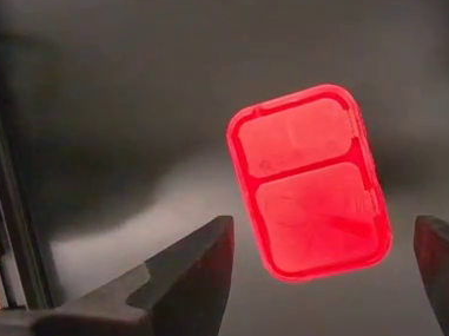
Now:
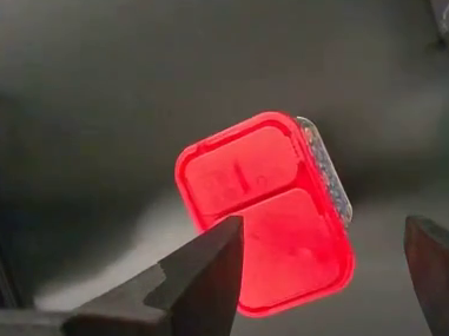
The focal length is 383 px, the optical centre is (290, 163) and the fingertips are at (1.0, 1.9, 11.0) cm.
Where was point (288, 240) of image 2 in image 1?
[330, 211]
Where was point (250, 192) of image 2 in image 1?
[300, 160]
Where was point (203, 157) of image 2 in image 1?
[258, 120]
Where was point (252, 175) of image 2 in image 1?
[305, 144]
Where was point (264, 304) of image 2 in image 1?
[297, 270]
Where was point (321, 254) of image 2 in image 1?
[361, 227]
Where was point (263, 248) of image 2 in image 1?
[304, 216]
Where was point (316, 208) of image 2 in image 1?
[363, 183]
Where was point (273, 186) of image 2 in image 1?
[324, 158]
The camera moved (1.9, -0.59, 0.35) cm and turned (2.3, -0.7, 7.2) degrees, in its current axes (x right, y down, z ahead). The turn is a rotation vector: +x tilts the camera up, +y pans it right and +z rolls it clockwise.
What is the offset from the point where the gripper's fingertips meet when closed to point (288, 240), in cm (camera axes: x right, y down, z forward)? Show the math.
In image 1: (330, 211)
Lens distortion: small
Without the rotation = (330, 211) rotated by (-2.3, 0.7, -7.2) degrees = (342, 221)
Parallax in x = 342 − 288 = 54 px
Pixels from centre = 342 − 290 = 52 px
Depth = (focal length × move right − pixels from centre × move ahead) ÷ parallax = (383 × 1.9 − 52 × 0.35) ÷ 54 = (727.7 − 18.2) ÷ 54 = 709.5 ÷ 54 = 13.1 cm
Right of the camera = (x − centre x) × depth ÷ focal length = (288 − 290) × 13.1 ÷ 383 = -0.1 cm
Down from the camera = (y − centre y) × depth ÷ focal length = (240 − 163) × 13.1 ÷ 383 = 2.6 cm
From the fingertips = (right, down, depth) − fingertips = (-0.1, 2.6, 13.1) − (1.0, 1.9, 11.0) = (-1.1, 0.7, 2.1) cm
Would closing now pinch that exact spot? no
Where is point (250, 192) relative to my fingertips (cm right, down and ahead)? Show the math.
In image 1: (300, 160)
Lens distortion: small
Without the rotation = (300, 160) rotated by (-2.3, 0.7, -7.2) degrees = (305, 174)
Parallax in x = 305 − 250 = 55 px
Pixels from centre = 305 − 290 = 15 px
Depth = (focal length × move right − pixels from centre × move ahead) ÷ parallax = (383 × 1.9 − 15 × 0.35) ÷ 55 = (727.7 − 5.25) ÷ 55 = 722.45 ÷ 55 = 13.1 cm
Right of the camera = (x − centre x) × depth ÷ focal length = (250 − 290) × 13.1 ÷ 383 = -1.4 cm
Down from the camera = (y − centre y) × depth ÷ focal length = (192 − 163) × 13.1 ÷ 383 = 1.0 cm
From the fingertips = (right, down, depth) − fingertips = (-1.4, 1.0, 13.1) − (1.0, 1.9, 11.0) = (-2.4, -0.9, 2.1) cm
Would closing now pinch that exact spot? no
